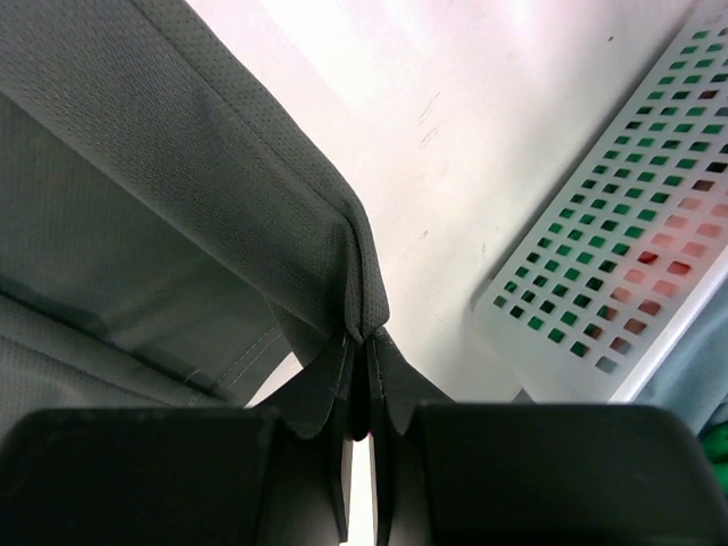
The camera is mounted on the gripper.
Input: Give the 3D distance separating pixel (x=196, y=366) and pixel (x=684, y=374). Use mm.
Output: approx 212 millimetres
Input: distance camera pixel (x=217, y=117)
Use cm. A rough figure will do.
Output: Looks like 13 centimetres.
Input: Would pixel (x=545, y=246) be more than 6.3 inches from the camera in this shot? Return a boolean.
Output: true
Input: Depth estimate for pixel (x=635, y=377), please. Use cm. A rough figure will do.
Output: 18 centimetres, roughly.
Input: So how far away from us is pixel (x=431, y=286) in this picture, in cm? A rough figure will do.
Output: I'd estimate 25 centimetres.
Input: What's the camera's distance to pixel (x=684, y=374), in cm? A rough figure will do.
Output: Looks like 20 centimetres.
